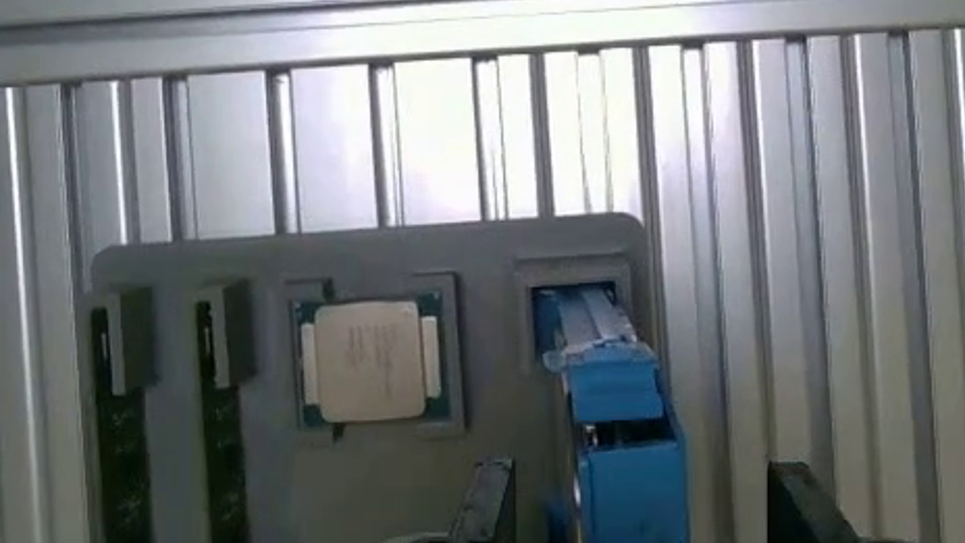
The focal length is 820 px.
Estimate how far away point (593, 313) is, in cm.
22.1
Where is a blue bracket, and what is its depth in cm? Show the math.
Position in the image: (627, 429)
Edge pixels: (574, 441), (676, 422)
Size in the image = √((676 - 574)² + (441 - 422)²) = 104 px
Real size ≈ 2.0 cm
Depth = focal length · real size / size in the image = 820 · 2.0 / 104 = 15.8 cm
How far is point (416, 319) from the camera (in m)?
0.286
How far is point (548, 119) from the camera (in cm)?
31.2
